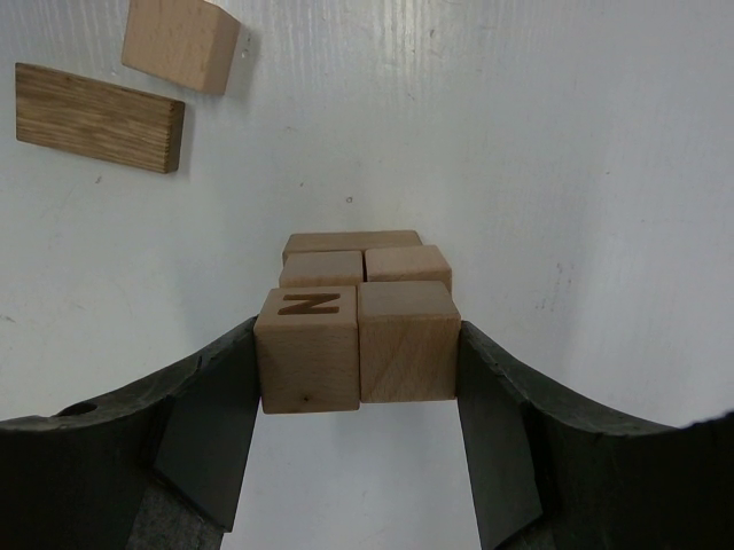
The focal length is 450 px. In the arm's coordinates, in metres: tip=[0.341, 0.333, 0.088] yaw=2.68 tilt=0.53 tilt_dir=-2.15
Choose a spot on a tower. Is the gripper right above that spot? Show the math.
Tower: pixel (367, 264)
Spot straight below the gripper: (360, 328)
Gap right in the picture ≈ 0.004 m
Gap up in the picture ≈ 0.013 m
Picture right, in the arm's axes = (cos(yaw), sin(yaw)) = (cos(2.68), sin(2.68)) = (-0.895, 0.445)
Picture up, in the arm's axes = (-sin(yaw), cos(yaw)) = (-0.445, -0.895)
Move = gap right * picture right + gap up * picture up = 0.004 * (-0.895, 0.445) + 0.013 * (-0.445, -0.895) = (-0.009, -0.010) m
New position = tip + move = (0.341, 0.333) + (-0.009, -0.010) = (0.332, 0.323) m
Distance to move = sqrt((-0.009)^2 + (-0.010)^2) = 0.013 m
Lined up (within 0.02 m)? 0.013 < 0.02, so yes
